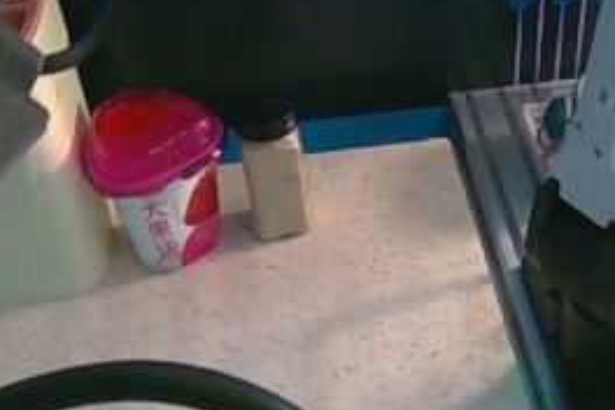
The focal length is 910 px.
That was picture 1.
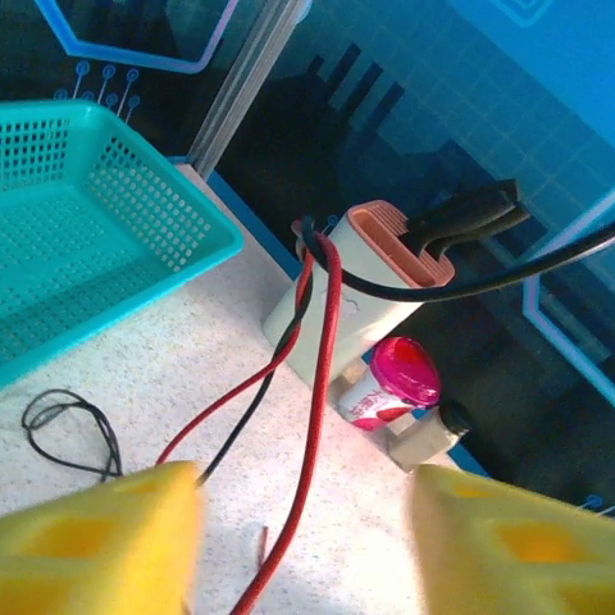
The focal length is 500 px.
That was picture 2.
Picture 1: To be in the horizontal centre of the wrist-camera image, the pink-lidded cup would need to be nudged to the right.
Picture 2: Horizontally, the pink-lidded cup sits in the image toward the right.
